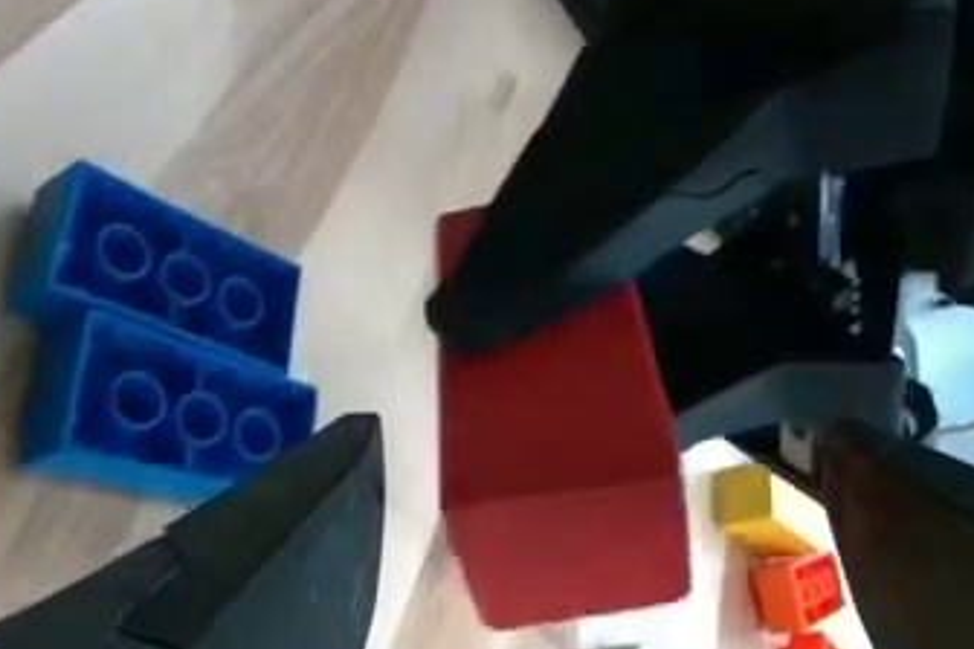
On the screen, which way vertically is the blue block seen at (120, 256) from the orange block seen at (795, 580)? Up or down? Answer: Up.
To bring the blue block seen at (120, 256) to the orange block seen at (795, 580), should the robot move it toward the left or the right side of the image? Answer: Right.
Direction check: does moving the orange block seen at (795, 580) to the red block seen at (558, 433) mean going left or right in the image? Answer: Left.
